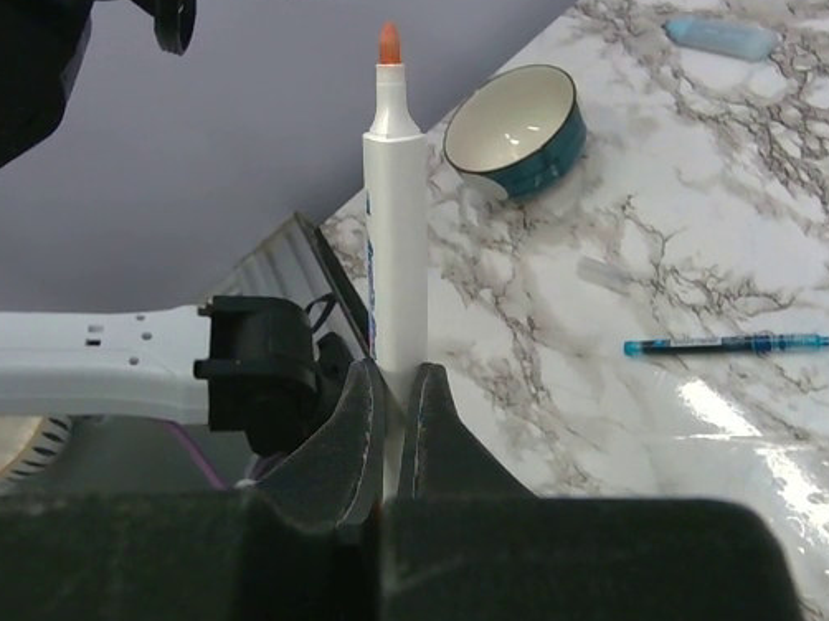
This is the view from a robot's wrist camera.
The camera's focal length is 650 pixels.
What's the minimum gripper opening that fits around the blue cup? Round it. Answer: 4 inches
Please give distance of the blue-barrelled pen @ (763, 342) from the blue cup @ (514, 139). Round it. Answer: 10 inches
